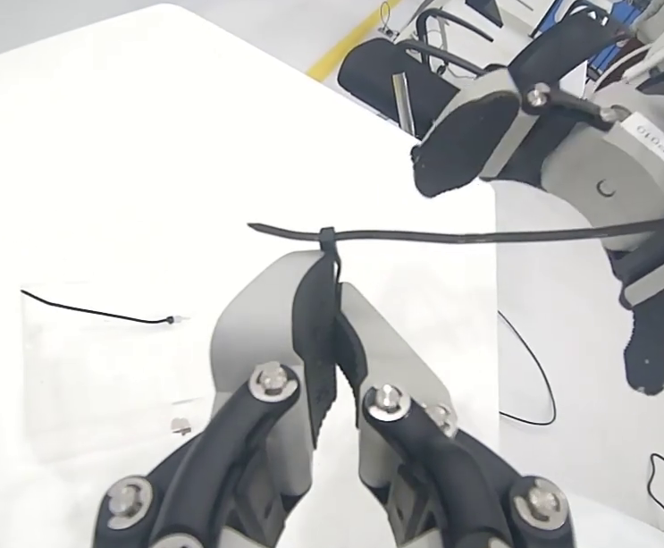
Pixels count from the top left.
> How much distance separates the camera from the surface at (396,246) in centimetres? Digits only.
47.8
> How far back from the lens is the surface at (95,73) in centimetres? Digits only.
46.4
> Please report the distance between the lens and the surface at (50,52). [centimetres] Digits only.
45.7
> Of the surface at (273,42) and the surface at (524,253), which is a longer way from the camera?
surface at (273,42)
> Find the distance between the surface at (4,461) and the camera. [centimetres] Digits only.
21.9
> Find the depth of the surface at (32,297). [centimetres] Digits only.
28.2
